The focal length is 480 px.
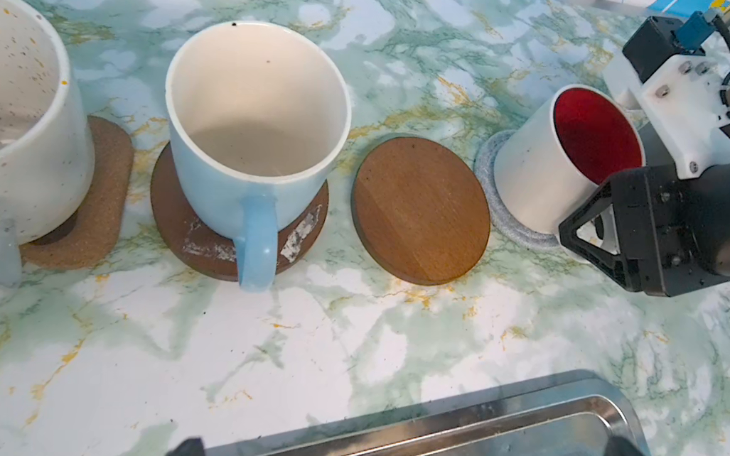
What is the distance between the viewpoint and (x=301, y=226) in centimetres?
31.6

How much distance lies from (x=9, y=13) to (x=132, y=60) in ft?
0.390

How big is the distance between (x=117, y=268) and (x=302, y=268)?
106 millimetres

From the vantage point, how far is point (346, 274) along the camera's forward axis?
327 millimetres

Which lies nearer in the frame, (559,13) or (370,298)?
(370,298)

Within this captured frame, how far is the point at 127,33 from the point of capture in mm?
342

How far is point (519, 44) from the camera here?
18.39 inches

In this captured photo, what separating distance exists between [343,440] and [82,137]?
205mm

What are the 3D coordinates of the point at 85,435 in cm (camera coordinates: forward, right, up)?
(25.8, -13.7, -9.4)

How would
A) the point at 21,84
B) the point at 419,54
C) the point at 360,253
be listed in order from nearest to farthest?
the point at 21,84 < the point at 360,253 < the point at 419,54

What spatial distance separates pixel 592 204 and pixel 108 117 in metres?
0.312

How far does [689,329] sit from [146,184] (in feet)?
1.444

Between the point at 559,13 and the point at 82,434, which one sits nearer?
the point at 82,434

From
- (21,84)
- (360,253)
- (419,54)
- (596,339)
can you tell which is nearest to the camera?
(21,84)

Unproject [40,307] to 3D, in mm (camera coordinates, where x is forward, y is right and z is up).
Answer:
(271, -169, -38)

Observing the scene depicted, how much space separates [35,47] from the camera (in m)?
0.230

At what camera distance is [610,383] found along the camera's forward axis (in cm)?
35.9

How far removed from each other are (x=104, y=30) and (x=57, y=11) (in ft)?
0.100

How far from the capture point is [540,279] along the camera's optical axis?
372mm

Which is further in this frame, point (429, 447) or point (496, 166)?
point (496, 166)

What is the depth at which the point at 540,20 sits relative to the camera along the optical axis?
1.614 feet

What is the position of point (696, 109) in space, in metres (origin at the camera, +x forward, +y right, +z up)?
(0.255, 0.191, 0.064)

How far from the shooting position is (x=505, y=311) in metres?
0.354
